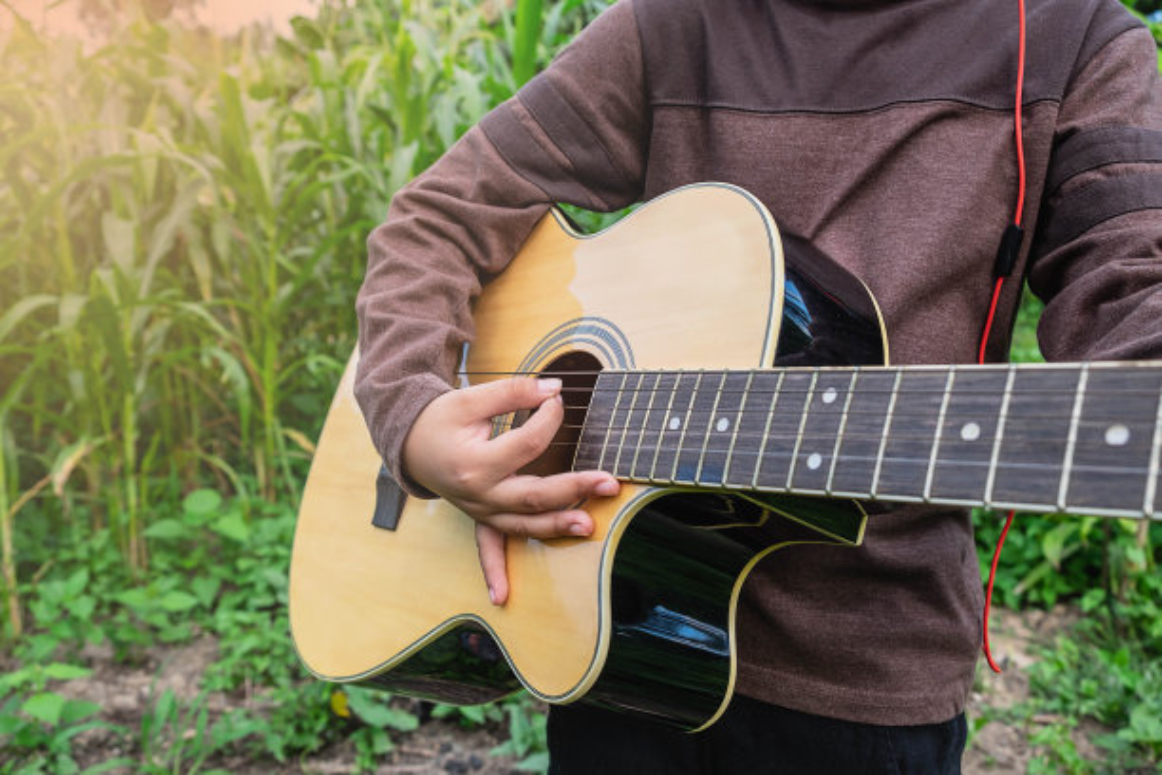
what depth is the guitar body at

About 0.560 m from the camera.

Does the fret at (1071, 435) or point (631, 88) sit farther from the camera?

It would be point (631, 88).

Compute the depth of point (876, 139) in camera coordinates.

I'd say 0.605 m.

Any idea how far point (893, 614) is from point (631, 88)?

0.347 m

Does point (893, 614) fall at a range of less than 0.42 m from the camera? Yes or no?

No.

